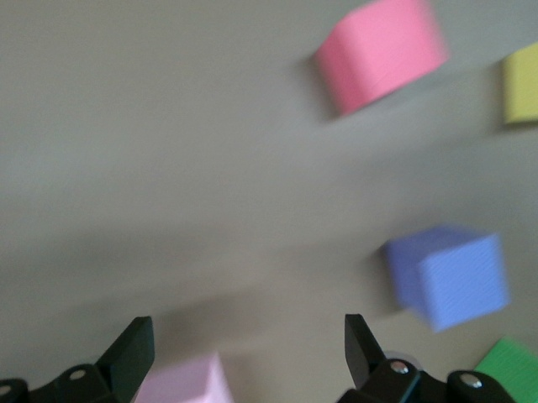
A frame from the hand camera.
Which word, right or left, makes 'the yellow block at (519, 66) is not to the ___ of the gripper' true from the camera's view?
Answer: left
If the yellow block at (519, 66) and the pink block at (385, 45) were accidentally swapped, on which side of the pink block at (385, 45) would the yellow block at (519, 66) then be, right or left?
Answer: left
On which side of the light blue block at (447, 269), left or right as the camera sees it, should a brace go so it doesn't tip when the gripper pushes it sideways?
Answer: right
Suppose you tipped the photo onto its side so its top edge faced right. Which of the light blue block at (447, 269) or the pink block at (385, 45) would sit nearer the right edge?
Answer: the pink block
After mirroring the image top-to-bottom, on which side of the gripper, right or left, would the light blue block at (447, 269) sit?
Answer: right
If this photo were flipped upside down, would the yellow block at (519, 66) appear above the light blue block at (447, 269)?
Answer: no
